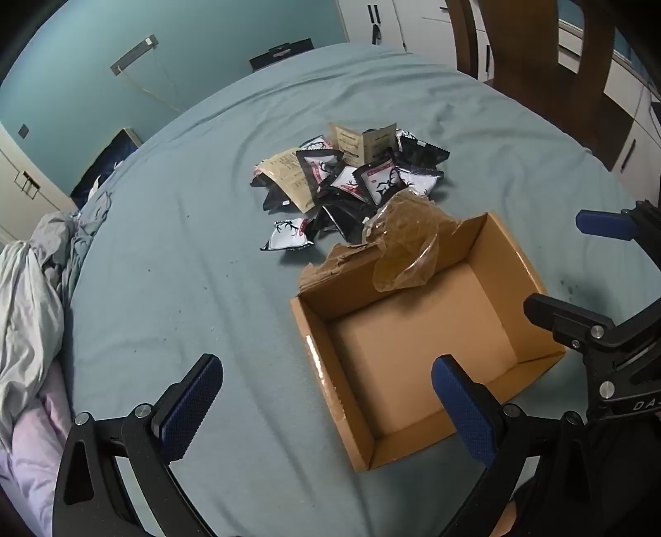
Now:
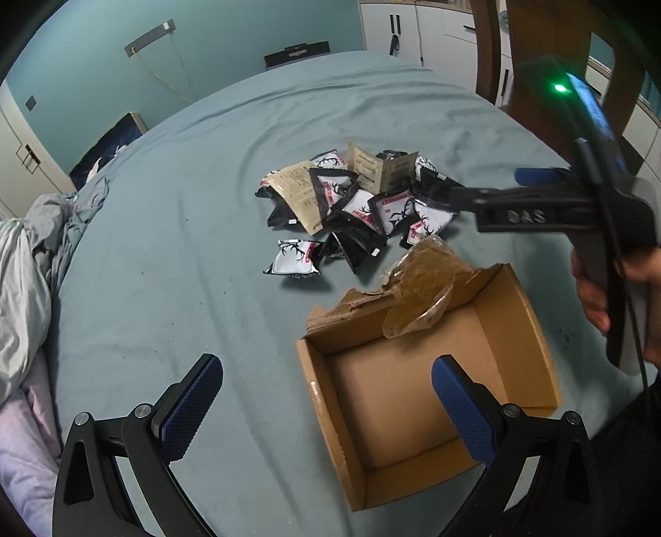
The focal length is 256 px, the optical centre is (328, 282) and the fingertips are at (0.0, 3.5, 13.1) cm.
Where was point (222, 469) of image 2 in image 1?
[231, 451]
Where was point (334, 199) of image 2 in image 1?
[322, 176]
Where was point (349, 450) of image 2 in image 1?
[355, 416]
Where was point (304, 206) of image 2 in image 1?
[295, 187]
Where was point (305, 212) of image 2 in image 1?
[296, 193]
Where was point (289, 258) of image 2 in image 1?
[284, 235]
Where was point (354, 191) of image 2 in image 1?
[341, 168]
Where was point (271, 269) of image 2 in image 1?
[268, 246]
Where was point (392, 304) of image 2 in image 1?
[378, 256]
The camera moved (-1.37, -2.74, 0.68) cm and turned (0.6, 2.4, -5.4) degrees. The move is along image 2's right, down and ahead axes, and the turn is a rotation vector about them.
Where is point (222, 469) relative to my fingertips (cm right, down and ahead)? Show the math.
In image 1: (231, 451)
Lens distortion: too large to triangulate
Depth ~ 18.6 cm
Right of the camera ~ -10.5 cm
Down from the camera ~ 18.4 cm
From the fingertips = (right, down, depth) - fingertips = (-10.5, 18.4, 18.6) - (0.0, 3.5, 13.1) = (-10.5, 14.9, 5.5) cm
Would closing now pinch that exact spot? no
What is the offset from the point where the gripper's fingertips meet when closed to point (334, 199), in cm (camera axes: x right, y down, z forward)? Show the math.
In image 1: (322, 176)
Lens distortion: too large to triangulate
Depth ~ 26.3 cm
Right of the camera ~ 0.7 cm
Down from the camera ~ -8.9 cm
From the fingertips = (right, down, depth) - fingertips = (0.7, -8.9, 26.3) - (0.0, 3.5, 13.1) = (0.7, -12.4, 13.2) cm
Would closing now pinch that exact spot? no
